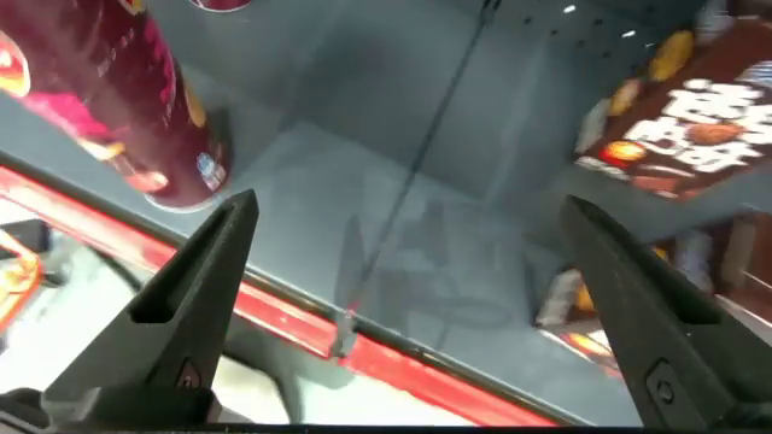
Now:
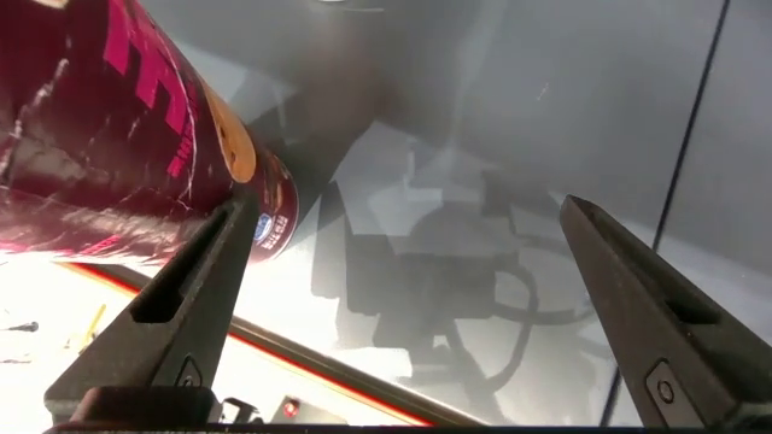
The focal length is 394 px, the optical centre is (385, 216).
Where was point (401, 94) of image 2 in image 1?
[247, 70]
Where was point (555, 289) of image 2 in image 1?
[332, 199]
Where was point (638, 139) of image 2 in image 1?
[404, 111]
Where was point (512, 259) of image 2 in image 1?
[306, 178]
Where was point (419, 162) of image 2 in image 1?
[252, 113]
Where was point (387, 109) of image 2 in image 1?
[236, 78]
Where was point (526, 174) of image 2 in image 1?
[325, 126]
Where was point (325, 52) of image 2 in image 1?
[198, 38]
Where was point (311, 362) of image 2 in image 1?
[154, 237]
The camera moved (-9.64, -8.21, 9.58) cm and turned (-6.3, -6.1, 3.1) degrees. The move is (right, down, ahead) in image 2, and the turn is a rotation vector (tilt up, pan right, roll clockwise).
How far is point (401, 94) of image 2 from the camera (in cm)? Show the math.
Match in image 1: (247, 70)
Lens distortion: small
Corrected for the turn = (247, 70) rotated by (6.3, 6.1, -3.1) degrees = (278, 31)
Parallax in x = 278 - 401 = -123 px
Pixels from centre = 278 - 385 = -107 px
Depth = (focal length · move right - pixels from centre · move ahead) / parallax = (394 · (-9.64) - (-107) · 9.58) / (-123) = (-3798.16 - (-1025.06)) / (-123) = -2773.1 / (-123) = 22.5 cm
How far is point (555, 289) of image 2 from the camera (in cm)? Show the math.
Match in image 1: (332, 199)
Lens distortion: small
Corrected for the turn = (332, 199) rotated by (6.3, 6.1, -3.1) degrees = (372, 157)
Parallax in x = 372 - 555 = -183 px
Pixels from centre = 372 - 385 = -13 px
Depth = (focal length · move right - pixels from centre · move ahead) / parallax = (394 · (-9.64) - (-13) · 9.58) / (-183) = (-3798.16 - (-124.54)) / (-183) = -3673.62 / (-183) = 20.1 cm
